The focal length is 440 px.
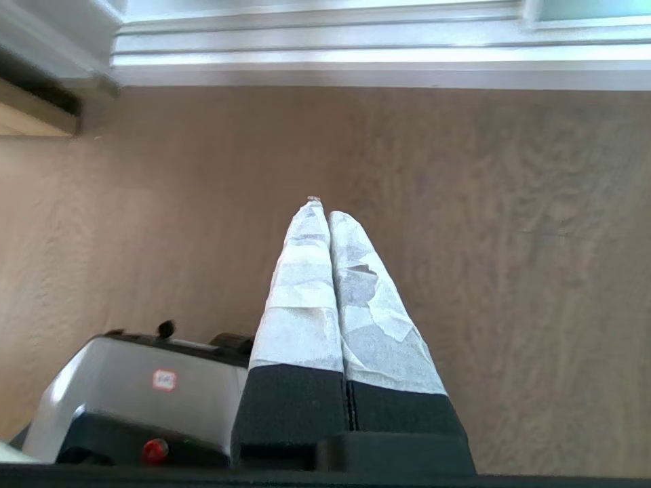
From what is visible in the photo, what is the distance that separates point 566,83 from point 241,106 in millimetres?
539

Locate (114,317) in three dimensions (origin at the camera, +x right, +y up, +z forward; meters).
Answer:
(-0.428, -0.149, 0.846)

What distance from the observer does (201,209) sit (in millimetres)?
825

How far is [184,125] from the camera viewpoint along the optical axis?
2.818 ft

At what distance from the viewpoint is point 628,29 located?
0.584 meters

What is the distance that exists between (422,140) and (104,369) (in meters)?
0.589

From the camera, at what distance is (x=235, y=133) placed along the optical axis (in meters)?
0.826

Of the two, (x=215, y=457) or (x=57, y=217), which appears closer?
(x=215, y=457)

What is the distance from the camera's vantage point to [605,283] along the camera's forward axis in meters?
0.648

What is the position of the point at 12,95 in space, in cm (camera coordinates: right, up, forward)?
(-59.3, 28.1, 77.0)

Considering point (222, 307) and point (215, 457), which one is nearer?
point (215, 457)

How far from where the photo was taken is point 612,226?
2.140ft

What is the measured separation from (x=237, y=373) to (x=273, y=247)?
12.03 inches

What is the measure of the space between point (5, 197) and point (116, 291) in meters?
0.403

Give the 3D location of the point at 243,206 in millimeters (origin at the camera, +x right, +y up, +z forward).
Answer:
(-156, 70, 804)

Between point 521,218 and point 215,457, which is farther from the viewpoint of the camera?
point 521,218

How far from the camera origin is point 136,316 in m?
0.833

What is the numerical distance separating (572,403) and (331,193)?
18.70 inches

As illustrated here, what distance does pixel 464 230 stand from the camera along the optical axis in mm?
703

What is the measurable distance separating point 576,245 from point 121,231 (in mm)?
807

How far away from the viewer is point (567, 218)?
66.8 cm
